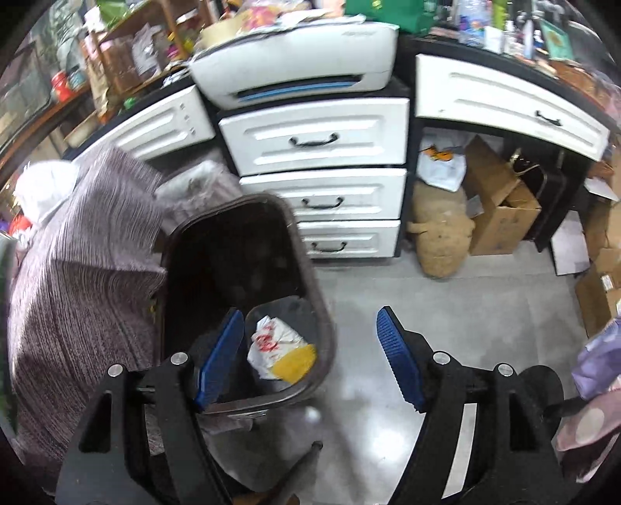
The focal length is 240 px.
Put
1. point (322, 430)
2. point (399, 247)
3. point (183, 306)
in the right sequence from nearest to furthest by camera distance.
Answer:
point (183, 306) < point (322, 430) < point (399, 247)

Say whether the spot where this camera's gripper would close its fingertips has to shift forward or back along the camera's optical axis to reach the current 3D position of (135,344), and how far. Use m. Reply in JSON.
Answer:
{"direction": "forward", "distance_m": 0.068}

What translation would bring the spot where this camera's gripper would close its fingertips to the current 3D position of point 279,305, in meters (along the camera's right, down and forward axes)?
(-0.076, 0.089, 0.411)

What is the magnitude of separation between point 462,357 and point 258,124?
0.892 m

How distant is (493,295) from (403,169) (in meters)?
0.608

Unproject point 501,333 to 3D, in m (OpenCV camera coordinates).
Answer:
(0.674, 0.289, 0.610)

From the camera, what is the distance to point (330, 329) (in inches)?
8.63

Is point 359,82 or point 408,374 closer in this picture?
point 408,374

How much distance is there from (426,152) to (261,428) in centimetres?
103.9

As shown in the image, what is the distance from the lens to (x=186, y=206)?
25.32 inches

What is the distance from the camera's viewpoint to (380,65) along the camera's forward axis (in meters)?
0.330

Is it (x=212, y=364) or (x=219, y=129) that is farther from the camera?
(x=219, y=129)

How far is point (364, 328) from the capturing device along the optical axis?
2.431 feet

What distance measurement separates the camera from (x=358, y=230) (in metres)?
0.709

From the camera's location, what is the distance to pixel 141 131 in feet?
1.562

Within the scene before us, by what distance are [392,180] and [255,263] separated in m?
0.385

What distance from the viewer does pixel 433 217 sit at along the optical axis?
0.680 meters

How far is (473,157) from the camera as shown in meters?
0.708

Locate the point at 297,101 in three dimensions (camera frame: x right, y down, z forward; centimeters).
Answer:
(-3.0, -32.3, 44.1)

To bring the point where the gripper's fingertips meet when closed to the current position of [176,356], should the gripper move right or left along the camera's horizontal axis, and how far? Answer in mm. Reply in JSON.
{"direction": "left", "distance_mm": 50}

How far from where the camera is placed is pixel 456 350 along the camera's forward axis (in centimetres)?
62.7

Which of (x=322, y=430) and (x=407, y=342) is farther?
(x=322, y=430)

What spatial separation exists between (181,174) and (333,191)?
0.447 metres

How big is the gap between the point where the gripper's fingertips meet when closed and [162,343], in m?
0.223

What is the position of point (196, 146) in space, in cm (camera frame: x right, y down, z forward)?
(-33.1, -30.1, 58.2)

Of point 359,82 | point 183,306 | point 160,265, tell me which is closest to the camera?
point 160,265

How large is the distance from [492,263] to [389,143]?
2.286 ft
